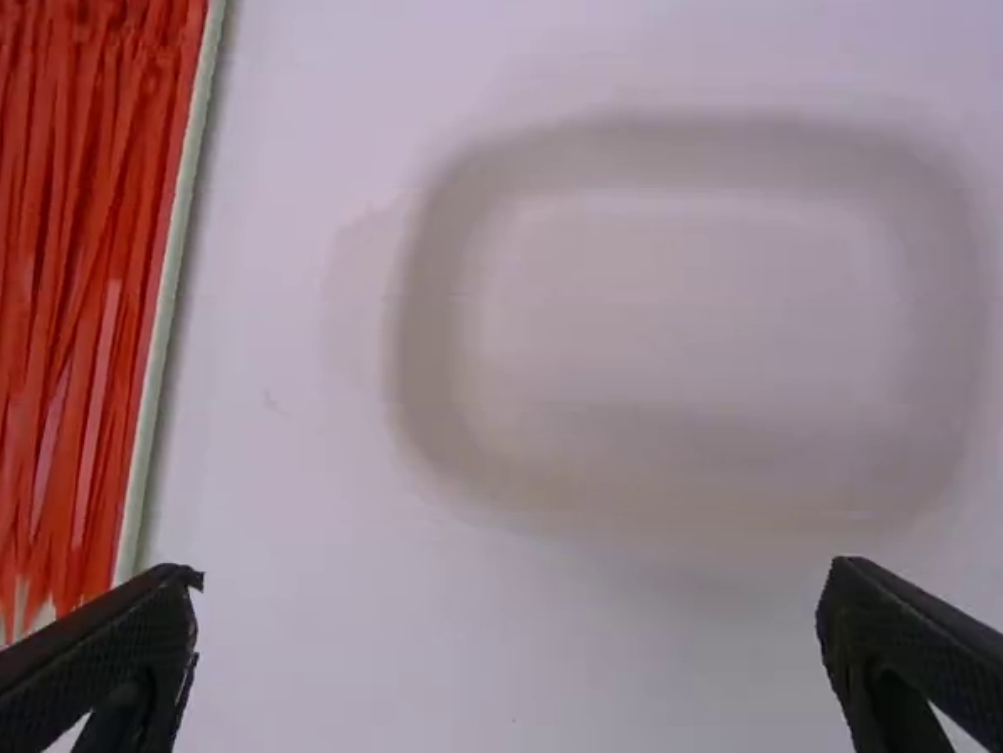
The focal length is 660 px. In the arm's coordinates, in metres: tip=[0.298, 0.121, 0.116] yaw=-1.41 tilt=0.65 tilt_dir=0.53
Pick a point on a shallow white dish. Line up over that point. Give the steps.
Shallow white dish: at (691, 333)
Where the gripper would land: (624, 511)
Gap right in the picture: about 0.027 m
Gap up in the picture: about 0.065 m
Picture right, in the arm's axes = (cos(yaw), sin(yaw)) = (cos(-1.41), sin(-1.41)) = (0.160, -0.987)
Picture up, in the arm's axes = (-sin(yaw), cos(yaw)) = (0.987, 0.160)
Move = gap right * picture right + gap up * picture up = 0.027 * (0.160, -0.987) + 0.065 * (0.987, 0.160) = (0.068, -0.016) m
Goal = tip + move = (0.298, 0.121) + (0.068, -0.016) = (0.366, 0.105) m
Distance to move = sqrt(0.068^2 + (-0.016)^2) = 0.070 m
Lined up already (within 0.02 m)? 0.070 >= 0.02, so no
